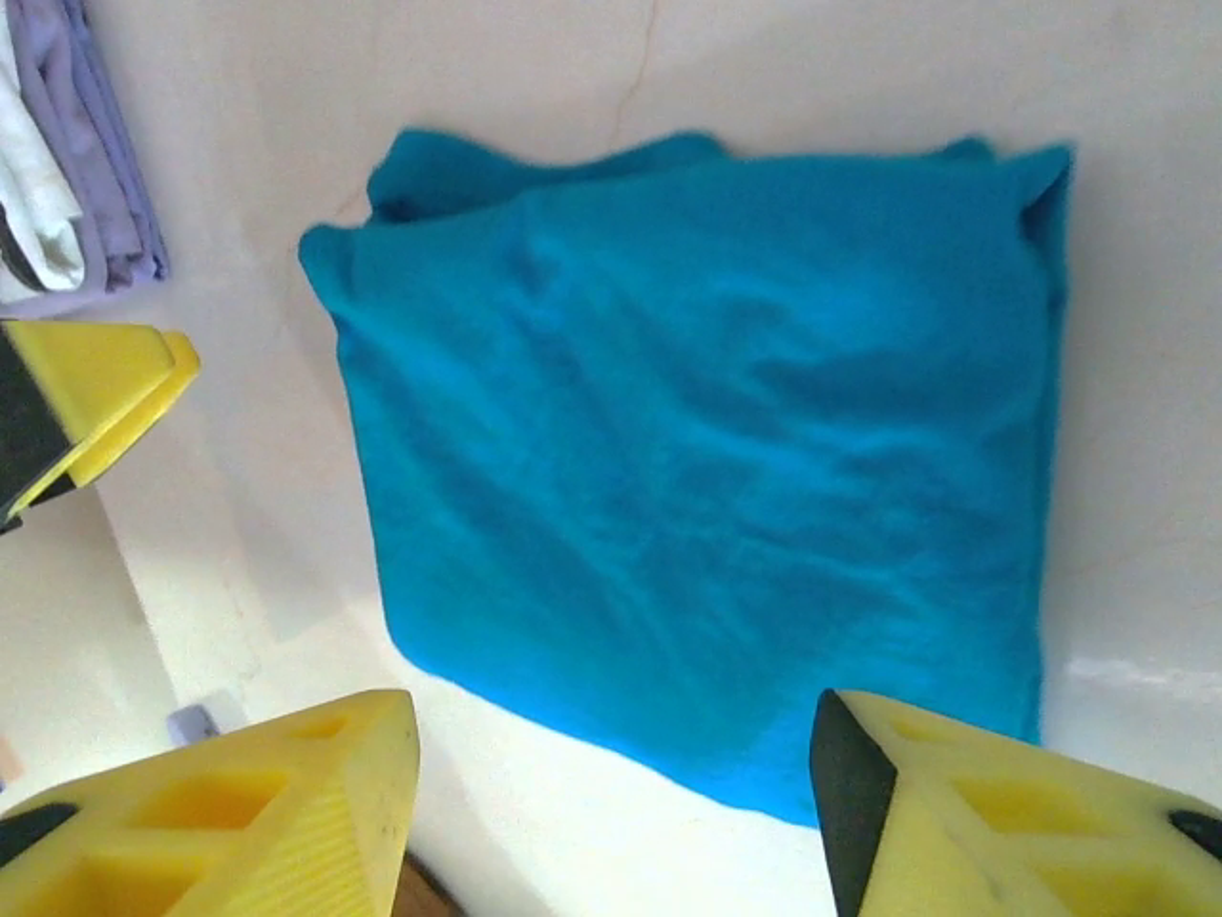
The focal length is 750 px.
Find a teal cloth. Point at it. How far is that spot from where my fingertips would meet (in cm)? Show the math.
Where the fingertips would meet: pixel (618, 727), depth ≈ 9.4 cm
Teal cloth: pixel (701, 411), depth ≈ 18.6 cm
Forward = object depth − fingertip depth = 18.6 − 9.4 = 9.2 cm
Right of the fingertips ≈ 2.2 cm
Down from the fingertips ≈ -4.5 cm
Total distance = √(forward² + right² + down²) = √(9.2² + 2.2² + (-4.5)²) = 10.5 cm
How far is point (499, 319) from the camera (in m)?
0.222
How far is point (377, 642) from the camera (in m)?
0.417
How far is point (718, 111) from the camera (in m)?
0.207
